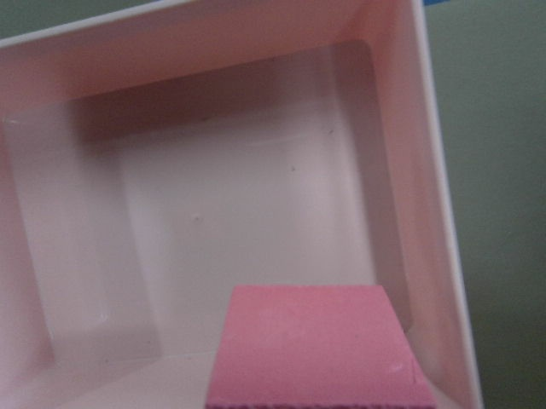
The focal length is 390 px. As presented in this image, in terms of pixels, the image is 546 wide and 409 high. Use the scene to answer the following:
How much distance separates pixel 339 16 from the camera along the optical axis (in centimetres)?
24.2

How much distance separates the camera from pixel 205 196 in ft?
1.01

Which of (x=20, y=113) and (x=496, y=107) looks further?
(x=20, y=113)

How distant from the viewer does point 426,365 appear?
27.1 cm

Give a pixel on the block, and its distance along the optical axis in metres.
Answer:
(316, 346), 0.124 metres

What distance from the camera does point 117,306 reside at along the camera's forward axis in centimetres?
32.7

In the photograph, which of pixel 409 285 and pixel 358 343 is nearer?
pixel 358 343

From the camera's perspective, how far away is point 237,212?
305mm

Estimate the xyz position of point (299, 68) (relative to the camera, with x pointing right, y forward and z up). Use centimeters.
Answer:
(1.9, 28.9, 9.9)

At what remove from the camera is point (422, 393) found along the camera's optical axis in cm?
10.6

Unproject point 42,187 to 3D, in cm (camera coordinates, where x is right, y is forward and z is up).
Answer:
(-19.1, 32.5, 1.3)

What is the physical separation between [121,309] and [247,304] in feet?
0.73

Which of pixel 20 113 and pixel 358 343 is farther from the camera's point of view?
pixel 20 113

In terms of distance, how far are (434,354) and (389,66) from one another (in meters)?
0.18

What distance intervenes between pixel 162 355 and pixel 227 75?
0.760ft

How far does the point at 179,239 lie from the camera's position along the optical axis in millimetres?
313

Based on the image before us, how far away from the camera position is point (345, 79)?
0.29 meters

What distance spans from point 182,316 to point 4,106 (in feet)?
0.72
